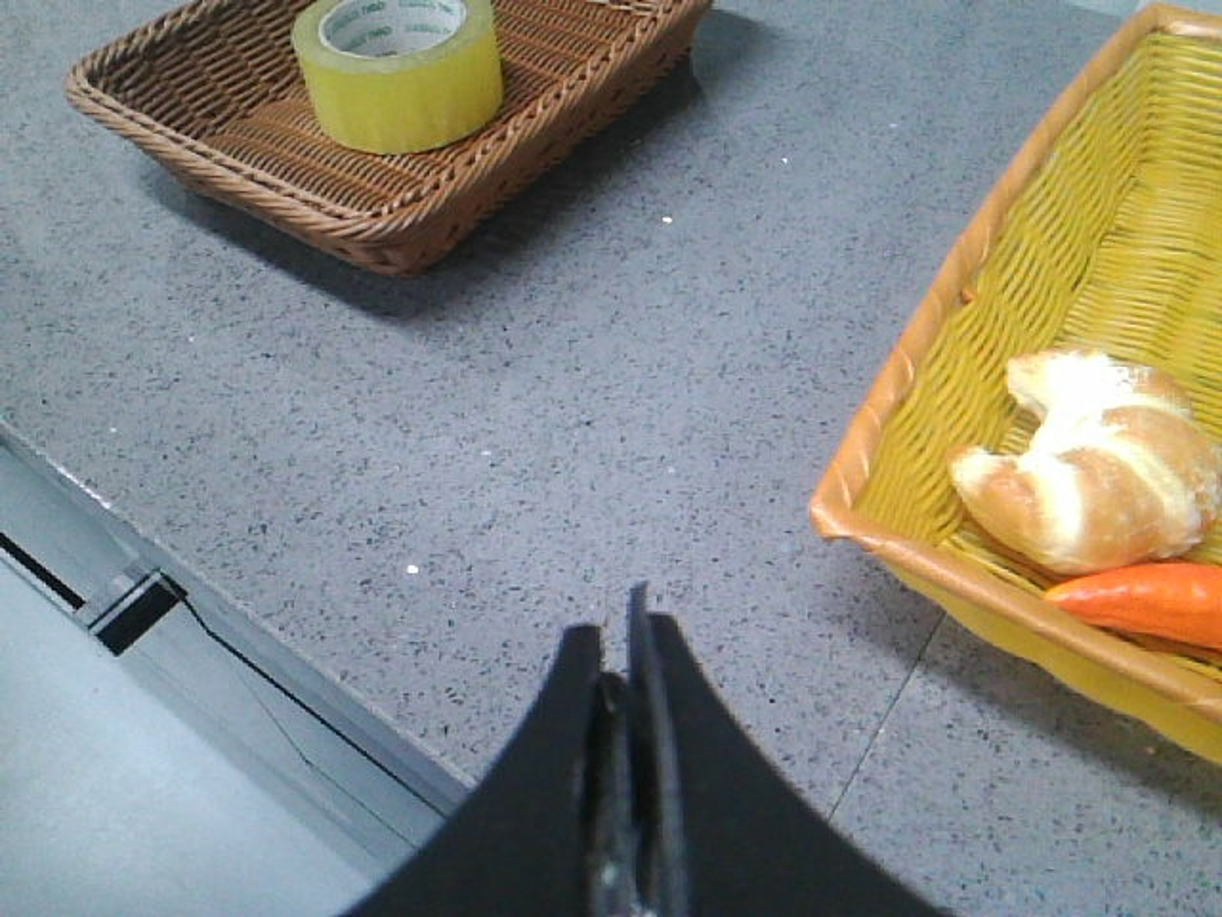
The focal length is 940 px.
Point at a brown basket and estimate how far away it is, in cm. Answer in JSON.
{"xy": [201, 86], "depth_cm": 54.4}
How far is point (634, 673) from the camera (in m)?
0.099
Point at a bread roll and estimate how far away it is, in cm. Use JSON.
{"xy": [1114, 486], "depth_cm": 31.1}
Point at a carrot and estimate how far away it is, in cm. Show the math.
Position in the image: (1165, 600)
Opposite edges: (1131, 630), (1144, 564)
Apparent size = √((1144 - 1131)² + (630 - 564)²) = 67 px
Actual size ≈ 2.2 cm
Distance from the camera = focal length × actual size / apparent size = 940 × 2.2 / 67 = 30.9 cm
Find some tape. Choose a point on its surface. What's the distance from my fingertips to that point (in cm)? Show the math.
Where the fingertips would meet: at (629, 694), depth ≈ 11.7 cm
Tape: at (401, 75), depth ≈ 49.0 cm
Ahead = object depth - fingertip depth = 49.0 - 11.7 = 37.3 cm
Right of the fingertips ≈ -10.8 cm
Down from the fingertips ≈ -21.9 cm
Total distance = √(ahead² + right² + down²) = √(37.3² + (-10.8)² + (-21.9)²) = 44.6 cm
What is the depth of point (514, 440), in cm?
41.0
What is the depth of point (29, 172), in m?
0.554
